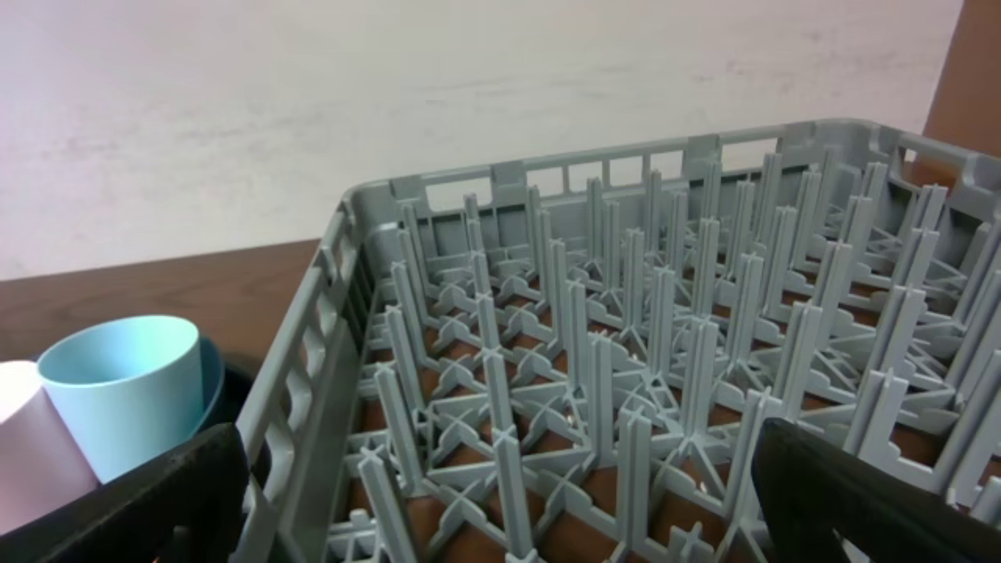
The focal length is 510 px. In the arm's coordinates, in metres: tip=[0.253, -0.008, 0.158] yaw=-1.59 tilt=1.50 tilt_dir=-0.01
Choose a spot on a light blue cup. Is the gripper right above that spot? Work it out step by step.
Light blue cup: pixel (122, 398)
Spot straight below the gripper: below the image
Error right in the image ≈ -0.206 m
Error up in the image ≈ 0.130 m
Image right, in the arm's axes = (cos(yaw), sin(yaw)) = (cos(-1.59), sin(-1.59)) = (-0.019, -1.000)
Image up, in the arm's axes = (-sin(yaw), cos(yaw)) = (1.000, -0.019)
Move = error right × image right + error up × image up = -0.206 × (-0.019, -1.000) + 0.130 × (1.000, -0.019) = (0.134, 0.204) m
New position = tip + move = (0.253, -0.008) + (0.134, 0.204) = (0.387, 0.196) m
Distance to move = √(0.134² + 0.204²) = 0.244 m
Lined up (within 0.02 m)? 0.244 ≥ 0.02, so no
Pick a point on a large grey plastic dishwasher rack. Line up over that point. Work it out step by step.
Large grey plastic dishwasher rack: pixel (699, 299)
Spot straight below the gripper: below the image
Error right in the image ≈ 0.130 m
Error up in the image ≈ 0.254 m
Image right, in the arm's axes = (cos(yaw), sin(yaw)) = (cos(-1.59), sin(-1.59)) = (-0.019, -1.000)
Image up, in the arm's axes = (-sin(yaw), cos(yaw)) = (1.000, -0.019)
Move = error right × image right + error up × image up = 0.130 × (-0.019, -1.000) + 0.254 × (1.000, -0.019) = (0.252, -0.135) m
New position = tip + move = (0.253, -0.008) + (0.252, -0.135) = (0.505, -0.143) m
Distance to move = √(0.252² + (-0.135)²) = 0.286 m
Lined up to begin with (within 0.02 m)? 0.286 ≥ 0.02, so no
